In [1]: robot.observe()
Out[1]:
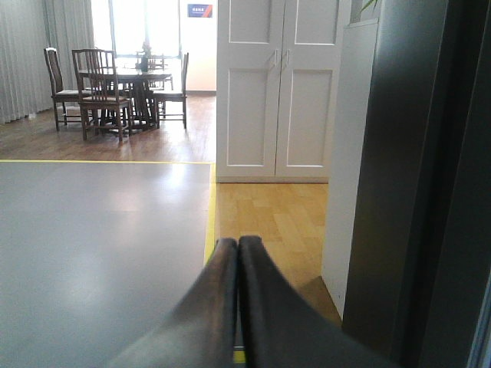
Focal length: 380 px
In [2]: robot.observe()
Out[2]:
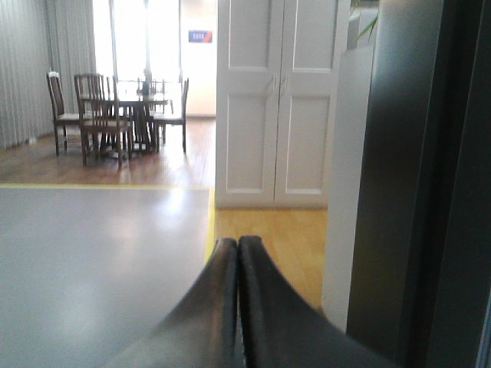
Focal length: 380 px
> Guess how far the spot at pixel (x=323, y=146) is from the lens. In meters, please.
The spot at pixel (x=323, y=146) has a depth from the camera of 2.63 metres.
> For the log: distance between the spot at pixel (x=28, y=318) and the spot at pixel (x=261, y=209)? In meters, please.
A straight line from the spot at pixel (x=28, y=318) to the spot at pixel (x=261, y=209) would be 1.56 metres long.
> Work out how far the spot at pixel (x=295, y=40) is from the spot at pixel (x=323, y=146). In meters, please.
The Euclidean distance from the spot at pixel (x=295, y=40) to the spot at pixel (x=323, y=146) measures 0.73 metres.
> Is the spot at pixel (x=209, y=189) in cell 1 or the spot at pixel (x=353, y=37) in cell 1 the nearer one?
Comparing how far the spot at pixel (x=209, y=189) in cell 1 and the spot at pixel (x=353, y=37) in cell 1 are from the camera, the nearer is the spot at pixel (x=353, y=37) in cell 1.
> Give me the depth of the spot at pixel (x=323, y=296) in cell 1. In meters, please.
The camera sees the spot at pixel (x=323, y=296) in cell 1 at a depth of 1.54 metres.
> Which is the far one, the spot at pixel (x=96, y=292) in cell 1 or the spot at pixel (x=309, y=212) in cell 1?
Of the spot at pixel (x=96, y=292) in cell 1 and the spot at pixel (x=309, y=212) in cell 1, the one farther from the camera is the spot at pixel (x=309, y=212) in cell 1.
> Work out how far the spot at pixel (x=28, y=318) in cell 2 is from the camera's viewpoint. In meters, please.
Looking through the camera, the spot at pixel (x=28, y=318) in cell 2 is about 1.60 metres away.
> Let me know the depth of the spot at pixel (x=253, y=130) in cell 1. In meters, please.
The depth of the spot at pixel (x=253, y=130) in cell 1 is 2.59 metres.
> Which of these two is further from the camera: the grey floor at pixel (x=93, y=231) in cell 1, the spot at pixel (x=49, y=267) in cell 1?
Out of the grey floor at pixel (x=93, y=231) in cell 1 and the spot at pixel (x=49, y=267) in cell 1, the one further from the camera is the grey floor at pixel (x=93, y=231) in cell 1.
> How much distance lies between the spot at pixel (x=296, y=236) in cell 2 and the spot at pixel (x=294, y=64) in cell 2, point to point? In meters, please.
The spot at pixel (x=296, y=236) in cell 2 and the spot at pixel (x=294, y=64) in cell 2 are 1.11 metres apart.
